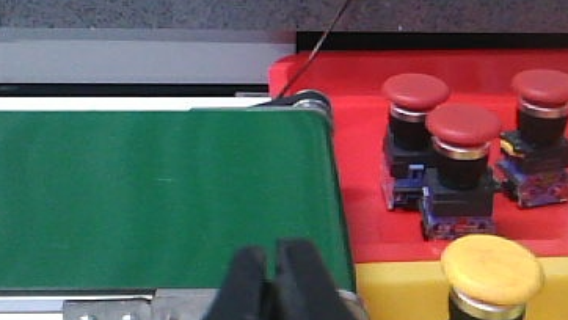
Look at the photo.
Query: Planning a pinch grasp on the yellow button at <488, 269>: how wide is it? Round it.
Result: Approx. 4 centimetres
